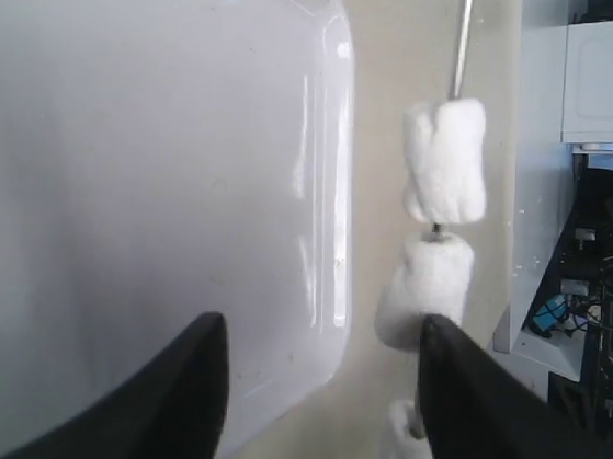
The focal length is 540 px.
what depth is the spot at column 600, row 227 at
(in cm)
Approx. 169.3 cm
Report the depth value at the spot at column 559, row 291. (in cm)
Approx. 144.0 cm
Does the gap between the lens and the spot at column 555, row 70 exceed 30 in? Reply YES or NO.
YES
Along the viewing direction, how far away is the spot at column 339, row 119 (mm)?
Approx. 279 mm
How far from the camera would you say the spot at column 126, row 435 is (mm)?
Approx. 73 mm
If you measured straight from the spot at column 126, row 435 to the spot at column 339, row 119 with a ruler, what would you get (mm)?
Approx. 226 mm
